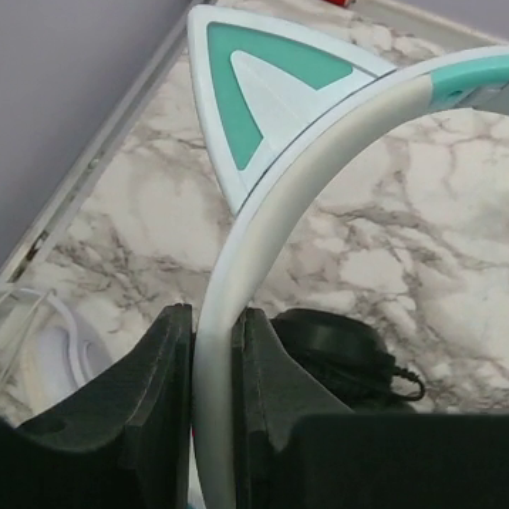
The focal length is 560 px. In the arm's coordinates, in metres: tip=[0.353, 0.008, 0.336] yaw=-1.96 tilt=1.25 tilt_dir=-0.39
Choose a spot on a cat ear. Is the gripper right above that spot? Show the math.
Cat ear: pixel (268, 73)
Spot straight below the gripper: (217, 320)
Offset right in the picture ≈ 0.014 m
Offset up in the picture ≈ 0.055 m
Picture right, in the arm's axes = (cos(yaw), sin(yaw)) = (cos(-1.96), sin(-1.96)) = (-0.379, -0.925)
Picture up, in the arm's axes = (-sin(yaw), cos(yaw)) = (0.925, -0.379)
Move = offset right × picture right + offset up × picture up = 0.014 × (-0.379, -0.925) + 0.055 × (0.925, -0.379) = (0.046, -0.034) m
Target = tip + move = (0.353, 0.008) + (0.046, -0.034) = (0.399, -0.026) m
Distance to move = √(0.046² + (-0.034)²) = 0.057 m
Lined up (within 0.02 m)? 0.057 ≥ 0.02, so no
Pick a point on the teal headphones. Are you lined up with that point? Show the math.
Teal headphones: pixel (292, 100)
Spot straight below the gripper: (217, 320)
Offset right in the picture ≈ 0.020 m
Offset up in the picture ≈ 0.048 m
Picture right, in the arm's axes = (cos(yaw), sin(yaw)) = (cos(-1.96), sin(-1.96)) = (-0.379, -0.925)
Picture up, in the arm's axes = (-sin(yaw), cos(yaw)) = (0.925, -0.379)
Move = offset right × picture right + offset up × picture up = 0.020 × (-0.379, -0.925) + 0.048 × (0.925, -0.379) = (0.037, -0.037) m
Target = tip + move = (0.353, 0.008) + (0.037, -0.037) = (0.390, -0.029) m
Distance to move = √(0.037² + (-0.037)²) = 0.052 m
Lined up (within 0.02 m)? 0.052 ≥ 0.02, so no
